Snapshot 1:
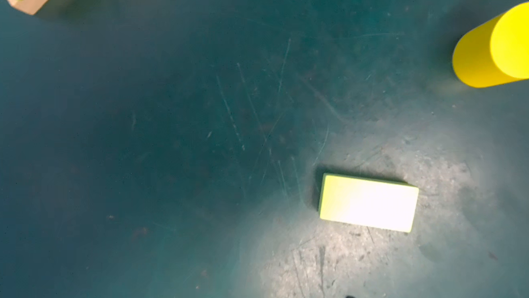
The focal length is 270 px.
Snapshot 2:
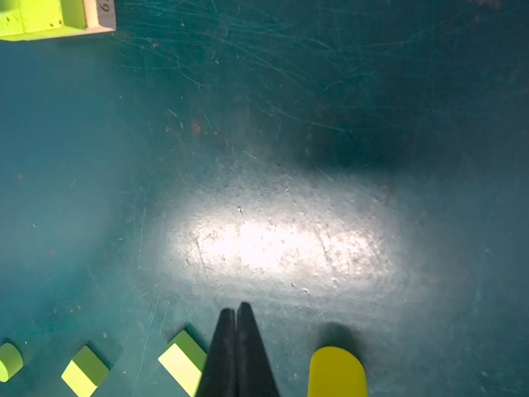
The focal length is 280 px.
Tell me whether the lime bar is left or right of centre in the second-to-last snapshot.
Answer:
right
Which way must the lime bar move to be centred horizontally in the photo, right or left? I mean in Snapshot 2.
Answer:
right
